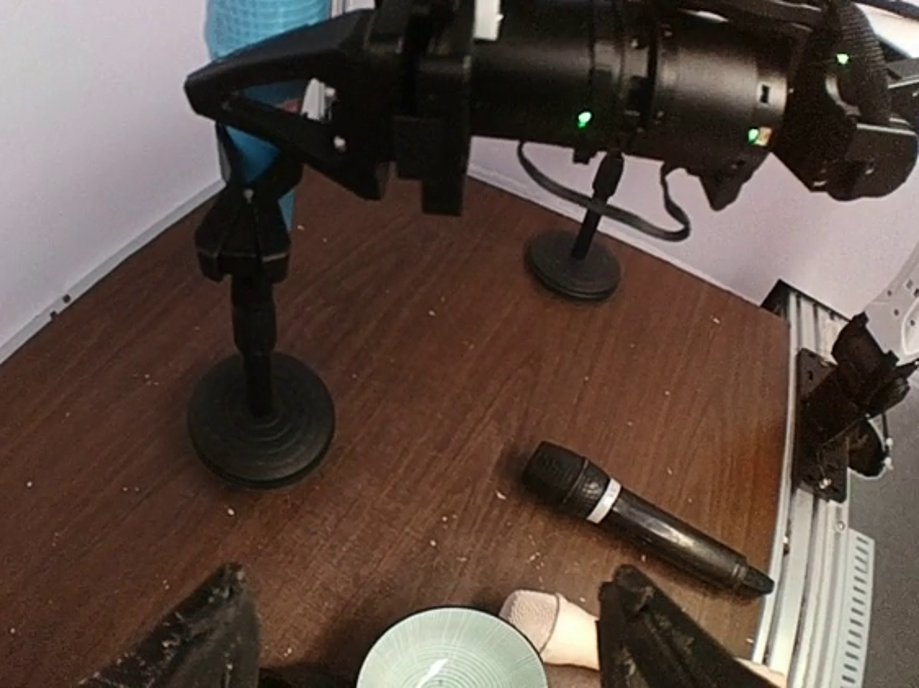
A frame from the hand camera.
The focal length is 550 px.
Question: Which side of the black microphone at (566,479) do I put my fingers on to slide it closer to the gripper, right or left, in the camera view?
Answer: right

Question: Suppose a check flags an error unless the black microphone sits right of the gripper from the camera's view. Would the check pass?
Answer: yes

